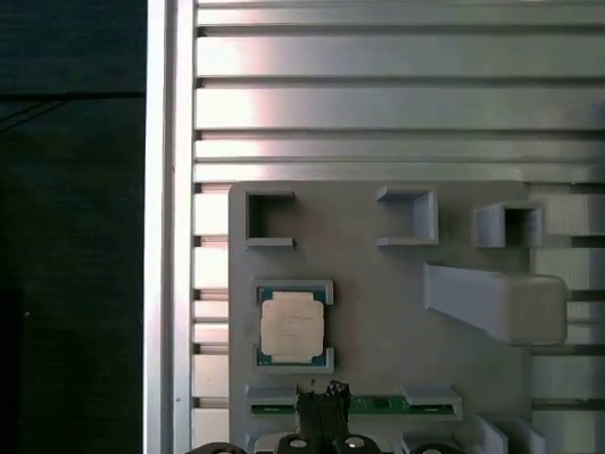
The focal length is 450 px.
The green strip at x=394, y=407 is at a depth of 30.4 cm.
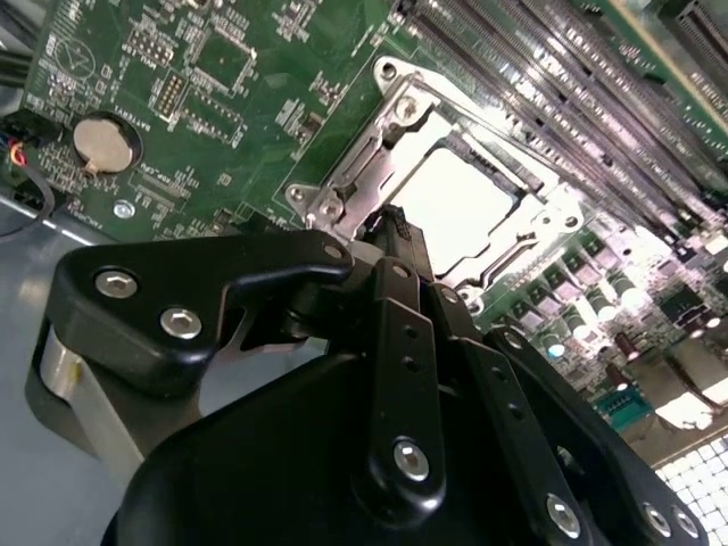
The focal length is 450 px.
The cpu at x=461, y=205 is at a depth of 17.1 cm.
